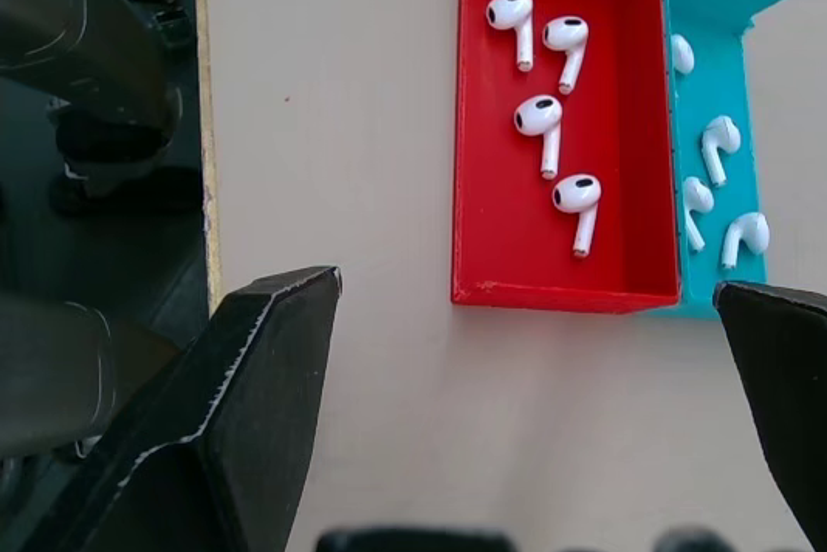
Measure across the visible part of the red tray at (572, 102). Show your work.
True size ≈ 8.1 cm
Edges: (457, 102), (666, 102)
Apparent size = 666 - 457 = 209 px
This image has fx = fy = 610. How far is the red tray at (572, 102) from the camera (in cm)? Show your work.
Depth = focal length · true size / apparent size = 610 · 8.1 / 209 = 23.6 cm
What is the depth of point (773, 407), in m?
0.087
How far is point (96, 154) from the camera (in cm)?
58.1
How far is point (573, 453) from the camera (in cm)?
22.1
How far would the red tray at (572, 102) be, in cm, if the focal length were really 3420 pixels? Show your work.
Depth = focal length · true size / apparent size = 3420 · 8.1 / 209 = 132.5 cm
